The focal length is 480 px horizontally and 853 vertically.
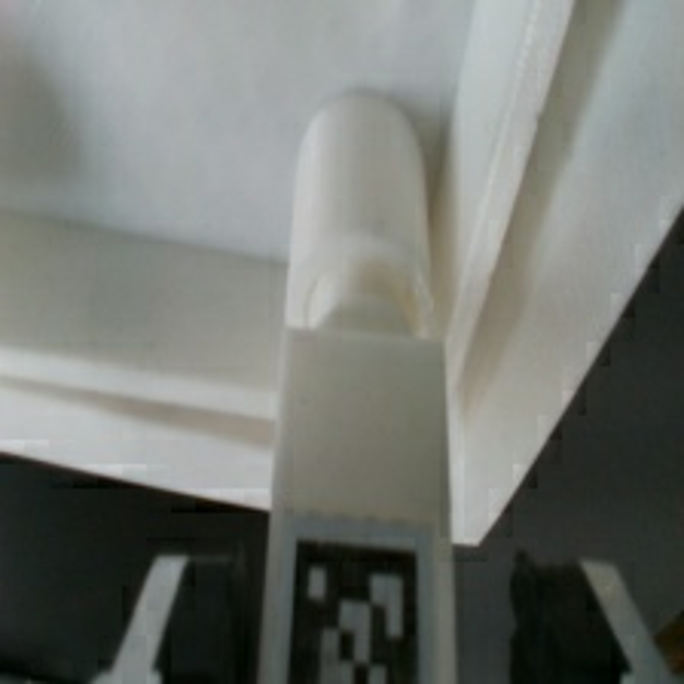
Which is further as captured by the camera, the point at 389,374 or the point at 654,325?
the point at 654,325

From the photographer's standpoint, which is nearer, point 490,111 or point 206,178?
point 490,111

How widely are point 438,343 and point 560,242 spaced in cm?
3.0

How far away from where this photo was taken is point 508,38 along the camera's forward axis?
8.5 cm

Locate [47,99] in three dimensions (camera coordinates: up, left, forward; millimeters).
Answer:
(32, 72, 116)

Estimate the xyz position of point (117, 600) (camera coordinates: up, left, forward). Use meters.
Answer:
(-0.078, 0.121, 0.256)

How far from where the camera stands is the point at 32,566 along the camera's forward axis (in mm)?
242

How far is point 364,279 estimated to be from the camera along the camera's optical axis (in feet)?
0.32

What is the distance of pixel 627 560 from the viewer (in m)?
0.22

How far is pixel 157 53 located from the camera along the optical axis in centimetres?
11.1

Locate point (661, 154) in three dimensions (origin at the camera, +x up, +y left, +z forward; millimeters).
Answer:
(18, -56, 87)

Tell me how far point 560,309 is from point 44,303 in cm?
12.3

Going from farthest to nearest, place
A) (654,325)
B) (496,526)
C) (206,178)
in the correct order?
(496,526) > (654,325) > (206,178)

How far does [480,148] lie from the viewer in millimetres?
95

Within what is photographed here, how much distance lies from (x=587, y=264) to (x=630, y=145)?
0.057 ft

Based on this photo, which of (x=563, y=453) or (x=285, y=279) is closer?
(x=285, y=279)

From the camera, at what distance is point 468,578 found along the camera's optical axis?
23.3cm

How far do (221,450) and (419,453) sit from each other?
0.07 meters

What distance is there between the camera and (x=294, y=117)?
11.7cm

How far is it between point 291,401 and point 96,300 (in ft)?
0.22

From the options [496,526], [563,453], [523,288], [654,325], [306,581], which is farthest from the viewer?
[496,526]

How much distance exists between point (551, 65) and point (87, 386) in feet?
0.37

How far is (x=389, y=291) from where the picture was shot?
0.10 meters
